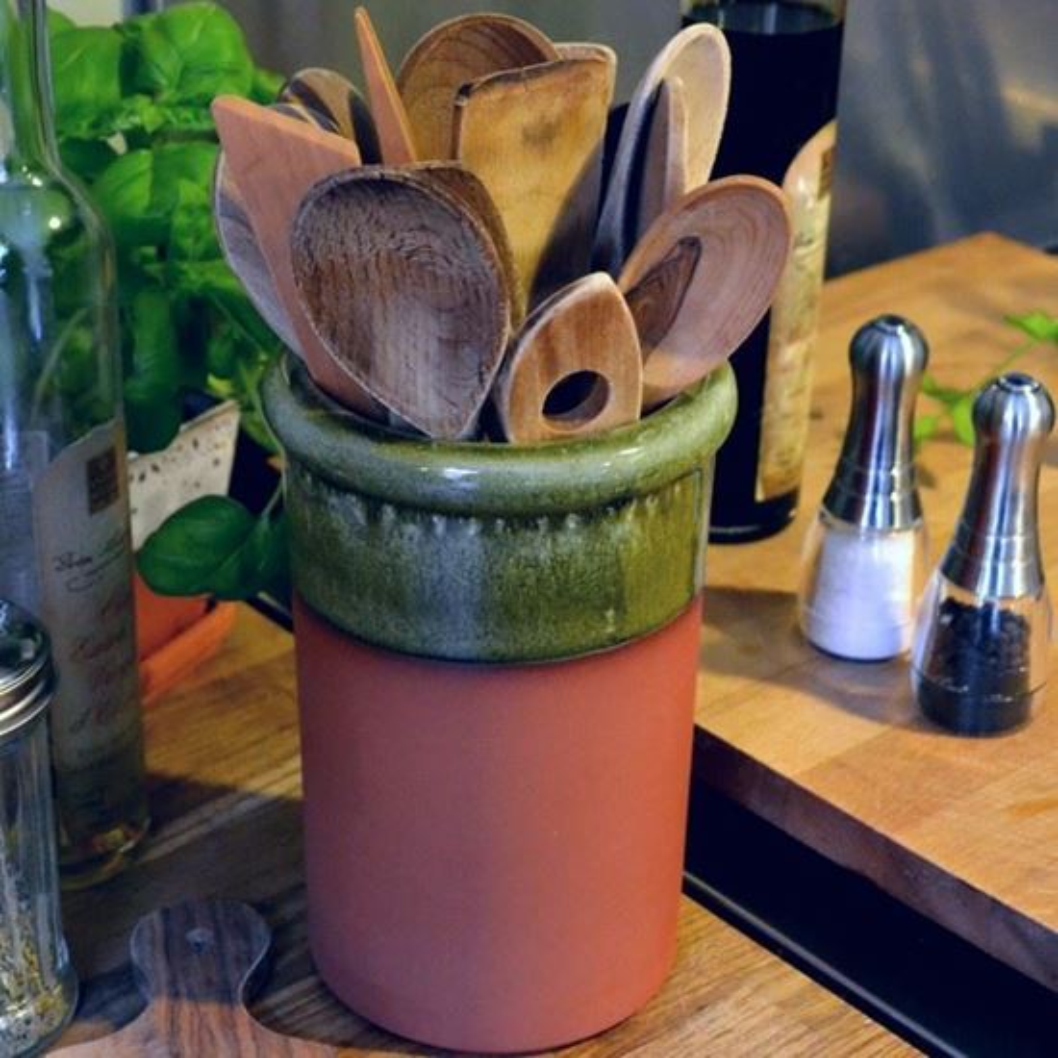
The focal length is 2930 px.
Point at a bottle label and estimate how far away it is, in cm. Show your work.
Location: (795, 322)
Edge pixels: (776, 495), (830, 122)
Apparent size = √((830 − 776)² + (495 − 122)²) = 377 px
Real size ≈ 16.7 cm
Distance = focal length × real size / apparent size = 2930 × 16.7 / 377 = 129.8 cm
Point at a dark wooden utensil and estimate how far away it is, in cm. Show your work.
Location: (404, 293)
Edge pixels: (343, 174), (474, 428)
Apparent size = √((474 − 343)² + (428 − 174)²) = 286 px
Real size ≈ 8.9 cm
Distance = focal length × real size / apparent size = 2930 × 8.9 / 286 = 91.2 cm
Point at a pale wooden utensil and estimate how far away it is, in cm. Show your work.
Location: (274, 208)
Edge pixels: (254, 104), (347, 404)
Apparent size = √((347 − 254)² + (404 − 104)²) = 314 px
Real size ≈ 10.0 cm
Distance = focal length × real size / apparent size = 2930 × 10.0 / 314 = 93.3 cm
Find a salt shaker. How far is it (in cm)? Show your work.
Location: (872, 508)
Edge pixels: (853, 658), (895, 316)
Apparent size = √((895 − 853)² + (658 − 316)²) = 345 px
Real size ≈ 14.2 cm
Distance = focal length × real size / apparent size = 2930 × 14.2 / 345 = 120.6 cm
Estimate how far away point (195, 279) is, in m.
1.178
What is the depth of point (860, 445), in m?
1.191
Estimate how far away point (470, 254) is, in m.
0.894
